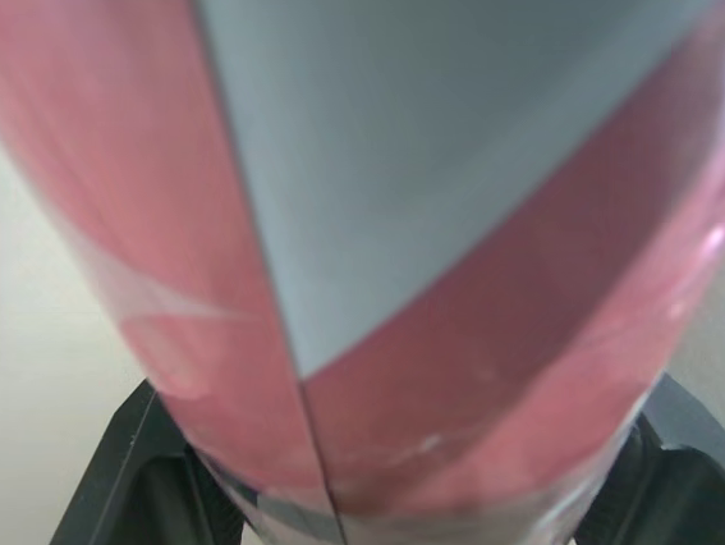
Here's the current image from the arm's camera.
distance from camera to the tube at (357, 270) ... 53 mm
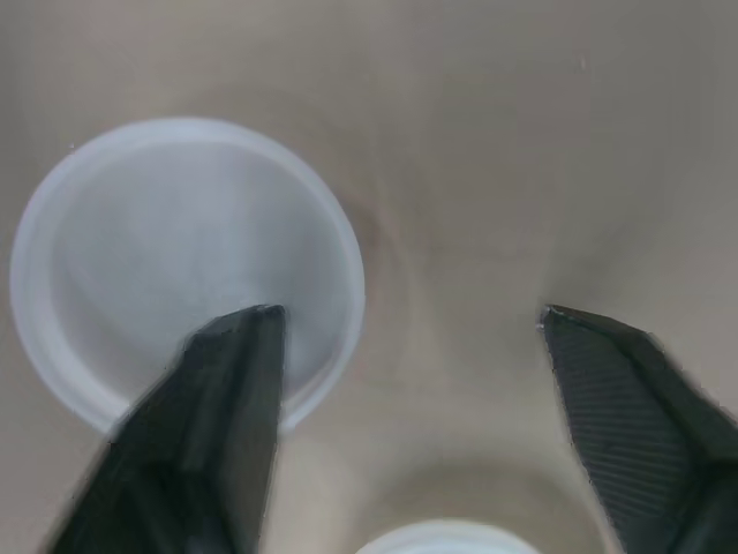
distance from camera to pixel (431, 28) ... 91 mm
